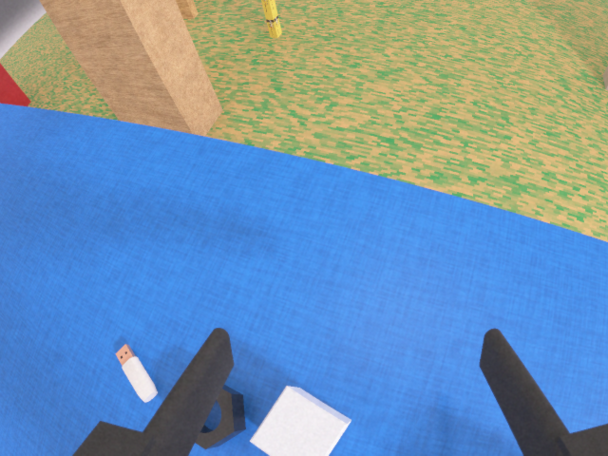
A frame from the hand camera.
nearest to gripper (the cube near x=299, y=426 | the nut near x=228, y=422) ... the cube
the plug near x=137, y=373 depth value ... 0.199m
sideways offset of the plug near x=137, y=373 from fingertips ... 0.146m left
